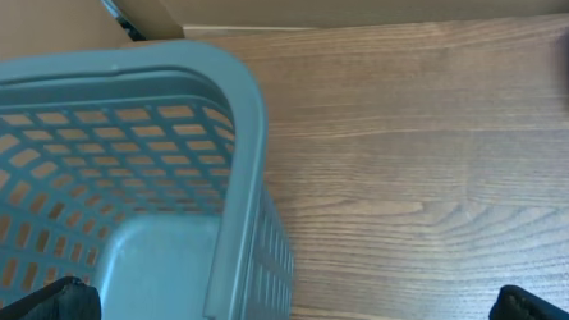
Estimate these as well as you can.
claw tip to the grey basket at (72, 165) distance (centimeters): 35.2
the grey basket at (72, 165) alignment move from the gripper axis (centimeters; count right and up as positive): -20.2, -10.5
